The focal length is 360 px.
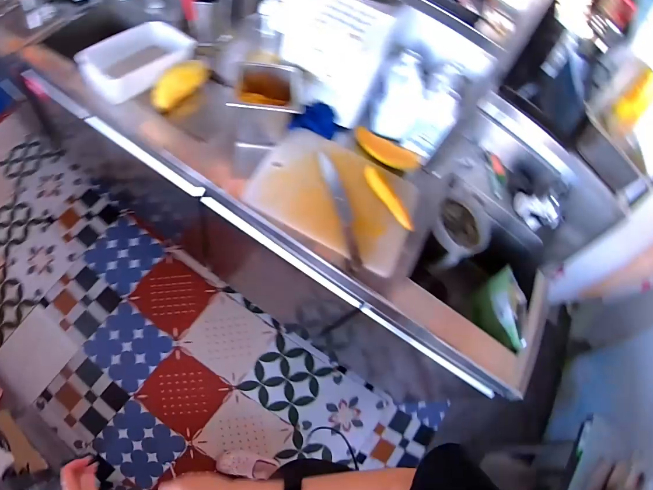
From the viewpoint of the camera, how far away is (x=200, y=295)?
149.2cm

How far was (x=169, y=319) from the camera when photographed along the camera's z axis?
1406 millimetres

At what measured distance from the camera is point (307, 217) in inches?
32.72

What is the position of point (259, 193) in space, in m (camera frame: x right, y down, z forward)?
(-0.159, -0.122, 0.838)

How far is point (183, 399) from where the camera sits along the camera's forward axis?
130.1 cm

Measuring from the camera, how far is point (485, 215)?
3.419 ft

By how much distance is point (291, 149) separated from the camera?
0.89 m

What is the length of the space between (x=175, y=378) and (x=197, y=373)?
97mm

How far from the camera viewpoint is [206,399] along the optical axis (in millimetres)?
1323

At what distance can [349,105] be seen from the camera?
910 millimetres

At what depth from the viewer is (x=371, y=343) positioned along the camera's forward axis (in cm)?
153.1

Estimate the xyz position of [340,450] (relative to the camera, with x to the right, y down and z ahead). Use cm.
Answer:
(10.7, 88.9, 138.0)

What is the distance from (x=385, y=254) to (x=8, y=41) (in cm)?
211.2

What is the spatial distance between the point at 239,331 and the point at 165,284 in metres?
0.39

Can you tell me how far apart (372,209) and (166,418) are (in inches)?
45.51

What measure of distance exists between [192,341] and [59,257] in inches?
30.36

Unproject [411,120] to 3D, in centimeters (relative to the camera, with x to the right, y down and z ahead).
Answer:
(25.2, -33.7, 95.0)

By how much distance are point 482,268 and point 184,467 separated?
1.35m
